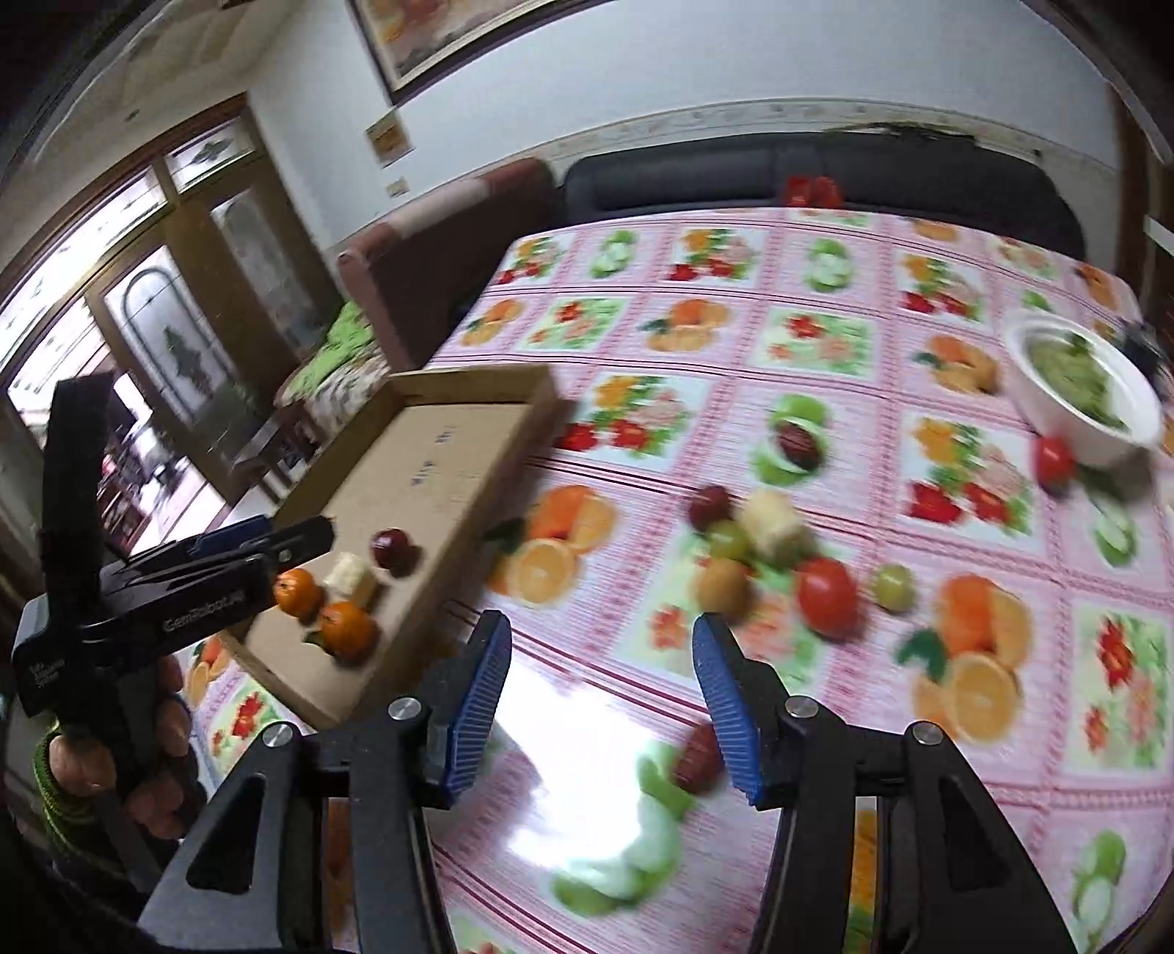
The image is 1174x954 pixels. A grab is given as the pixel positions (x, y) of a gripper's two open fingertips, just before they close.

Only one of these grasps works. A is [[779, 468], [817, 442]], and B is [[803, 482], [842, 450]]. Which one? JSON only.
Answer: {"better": "A", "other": "slips"}

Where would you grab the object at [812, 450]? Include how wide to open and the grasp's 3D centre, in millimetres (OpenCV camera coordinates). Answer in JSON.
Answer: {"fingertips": [[770, 424], [826, 486]], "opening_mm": 65, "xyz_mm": [122, -32, 259]}

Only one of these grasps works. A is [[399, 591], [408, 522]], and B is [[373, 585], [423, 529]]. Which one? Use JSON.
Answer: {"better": "A", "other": "blocked"}

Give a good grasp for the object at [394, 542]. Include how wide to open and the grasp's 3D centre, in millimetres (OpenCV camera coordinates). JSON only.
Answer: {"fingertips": [[395, 595], [406, 520]], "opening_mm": 64, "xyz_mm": [-133, 34, 284]}

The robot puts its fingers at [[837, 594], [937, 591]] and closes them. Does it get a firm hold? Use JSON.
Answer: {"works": false, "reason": "blocked"}

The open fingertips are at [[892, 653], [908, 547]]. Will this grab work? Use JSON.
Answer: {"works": true}

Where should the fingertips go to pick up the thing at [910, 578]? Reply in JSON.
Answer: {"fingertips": [[876, 548], [902, 644]]}

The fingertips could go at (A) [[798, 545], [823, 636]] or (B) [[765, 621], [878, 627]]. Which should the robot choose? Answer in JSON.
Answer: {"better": "B", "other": "blocked"}

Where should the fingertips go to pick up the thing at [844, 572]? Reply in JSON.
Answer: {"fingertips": [[769, 594], [876, 624]]}

